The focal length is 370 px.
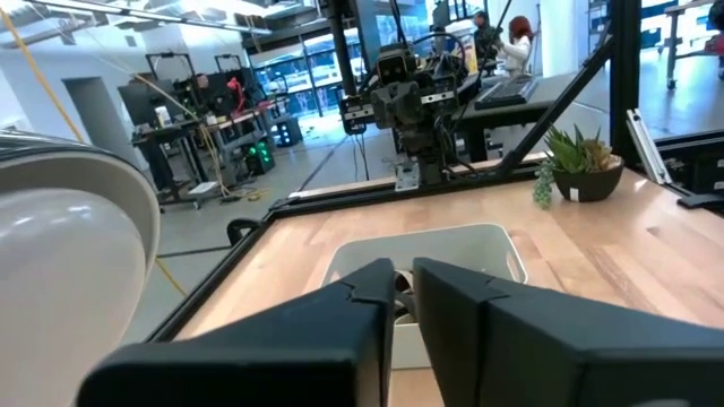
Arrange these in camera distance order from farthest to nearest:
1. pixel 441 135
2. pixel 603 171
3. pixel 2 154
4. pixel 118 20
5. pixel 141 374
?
1. pixel 118 20
2. pixel 441 135
3. pixel 603 171
4. pixel 2 154
5. pixel 141 374

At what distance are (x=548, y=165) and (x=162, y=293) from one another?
104.86 inches

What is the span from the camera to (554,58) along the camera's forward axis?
12.468ft

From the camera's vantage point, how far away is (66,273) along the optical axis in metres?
0.114

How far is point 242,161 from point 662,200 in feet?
14.820

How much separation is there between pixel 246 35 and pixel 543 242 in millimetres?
5034

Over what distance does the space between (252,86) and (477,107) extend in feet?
13.360

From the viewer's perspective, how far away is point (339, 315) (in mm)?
59

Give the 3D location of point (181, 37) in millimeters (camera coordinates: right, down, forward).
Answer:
(-2296, -2124, 4546)

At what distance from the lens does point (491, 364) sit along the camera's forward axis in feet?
0.217

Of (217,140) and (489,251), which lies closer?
(489,251)

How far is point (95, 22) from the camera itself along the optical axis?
4.297 meters

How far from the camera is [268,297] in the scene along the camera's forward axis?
1.737 ft

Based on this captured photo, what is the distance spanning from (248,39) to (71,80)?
7.547ft

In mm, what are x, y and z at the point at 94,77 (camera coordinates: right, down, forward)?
(-3417, -1643, 4576)

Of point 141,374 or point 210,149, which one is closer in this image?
point 141,374

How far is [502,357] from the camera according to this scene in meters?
0.062

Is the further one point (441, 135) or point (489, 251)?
point (441, 135)

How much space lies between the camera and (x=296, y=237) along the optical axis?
0.707m

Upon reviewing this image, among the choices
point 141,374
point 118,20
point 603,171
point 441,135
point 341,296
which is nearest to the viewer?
point 141,374

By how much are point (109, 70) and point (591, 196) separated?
567.7cm

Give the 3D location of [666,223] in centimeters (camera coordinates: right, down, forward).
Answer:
(39.8, 2.1, 47.7)

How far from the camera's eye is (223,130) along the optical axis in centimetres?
448.6
